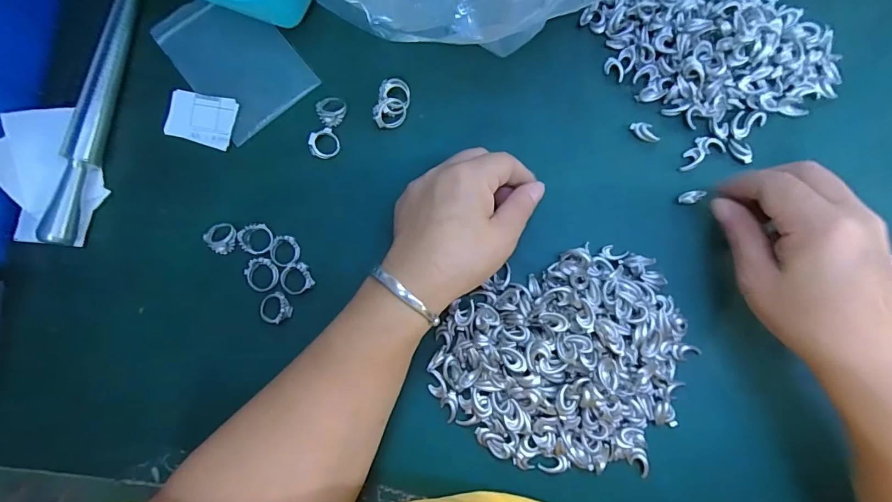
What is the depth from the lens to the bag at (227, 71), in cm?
33.2
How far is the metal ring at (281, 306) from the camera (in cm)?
30.6
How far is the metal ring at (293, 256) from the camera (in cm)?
31.1
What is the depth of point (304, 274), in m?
0.304
